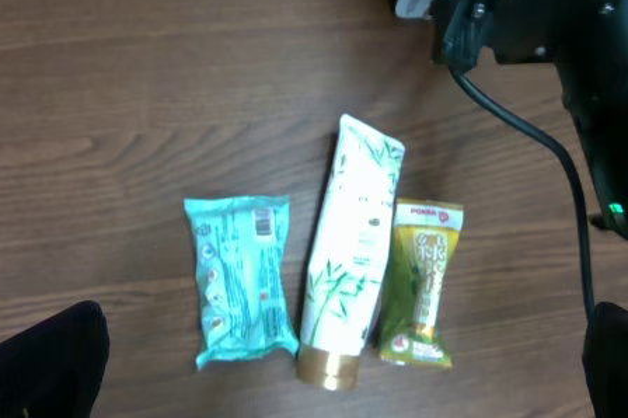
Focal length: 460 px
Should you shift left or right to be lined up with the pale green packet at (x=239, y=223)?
Left!
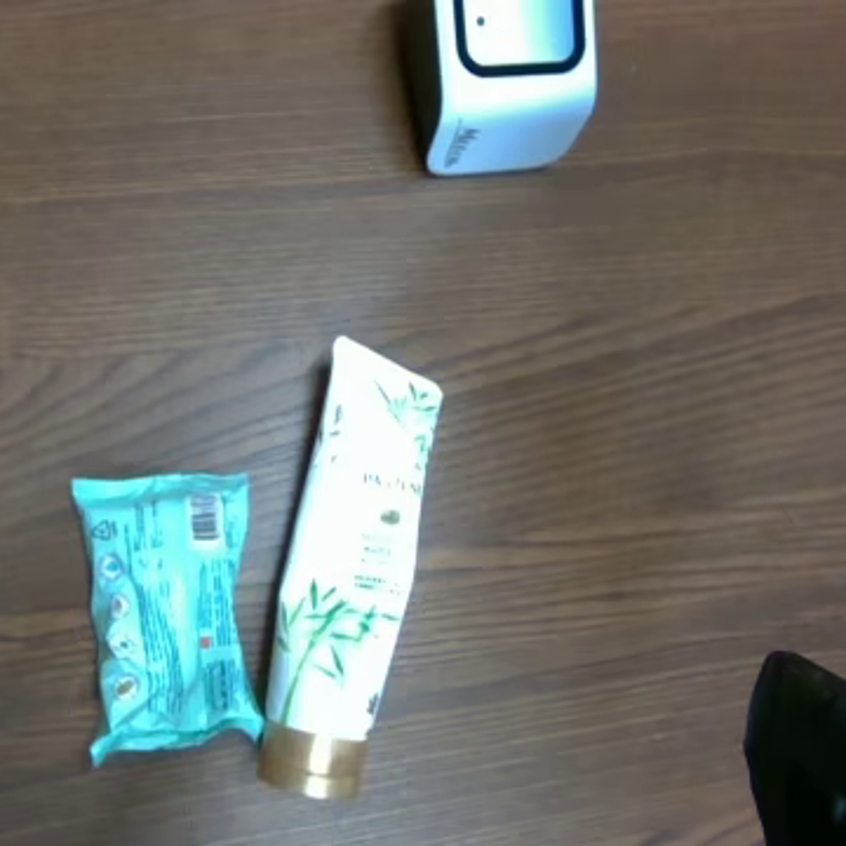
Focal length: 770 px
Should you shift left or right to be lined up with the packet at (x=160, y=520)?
Left!
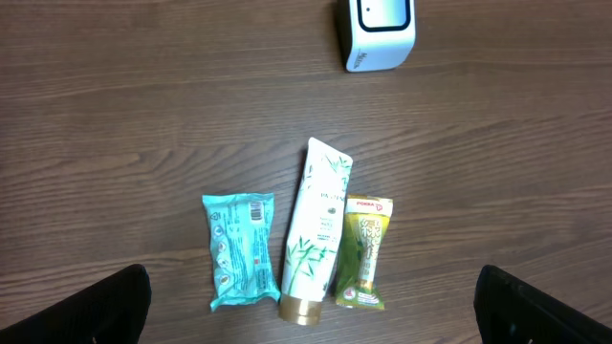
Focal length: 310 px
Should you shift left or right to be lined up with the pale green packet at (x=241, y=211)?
Left!
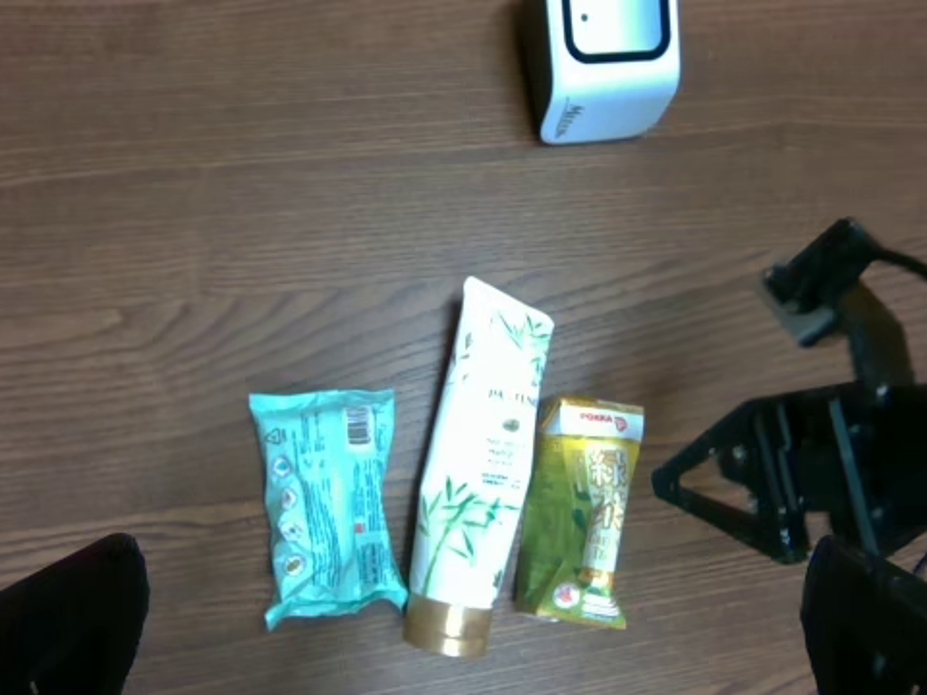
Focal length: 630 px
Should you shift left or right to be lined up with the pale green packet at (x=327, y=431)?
Left!
